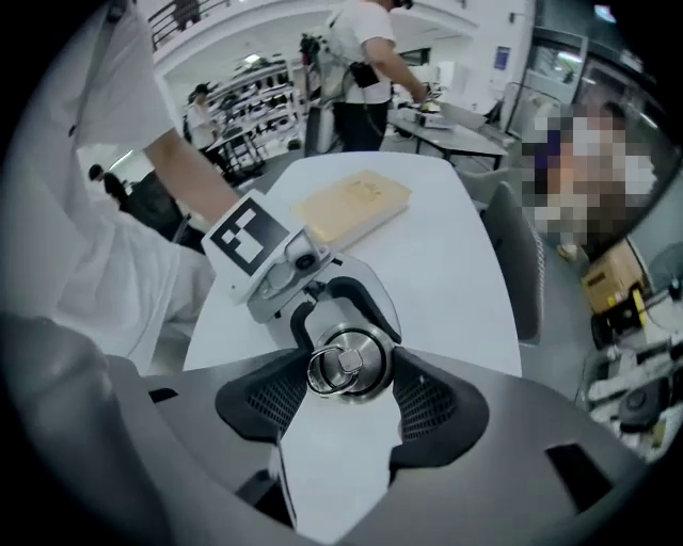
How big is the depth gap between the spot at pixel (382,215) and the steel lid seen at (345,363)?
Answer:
Approximately 21.2 cm.
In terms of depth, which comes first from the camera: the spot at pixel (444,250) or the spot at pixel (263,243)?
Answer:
The spot at pixel (263,243).
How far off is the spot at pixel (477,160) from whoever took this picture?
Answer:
Approximately 83.5 cm.
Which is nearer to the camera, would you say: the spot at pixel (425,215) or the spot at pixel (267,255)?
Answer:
The spot at pixel (267,255).
